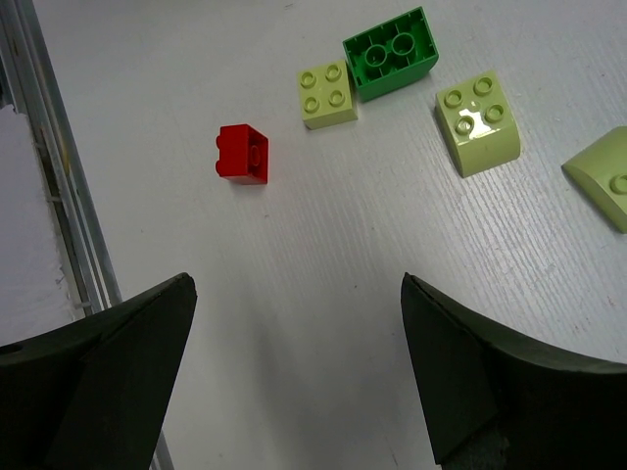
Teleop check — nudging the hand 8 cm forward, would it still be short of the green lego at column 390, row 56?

yes

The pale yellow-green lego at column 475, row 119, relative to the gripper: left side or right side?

right

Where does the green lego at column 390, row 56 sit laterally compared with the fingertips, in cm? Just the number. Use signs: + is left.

-5.0

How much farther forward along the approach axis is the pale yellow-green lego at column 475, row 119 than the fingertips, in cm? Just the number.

9.9

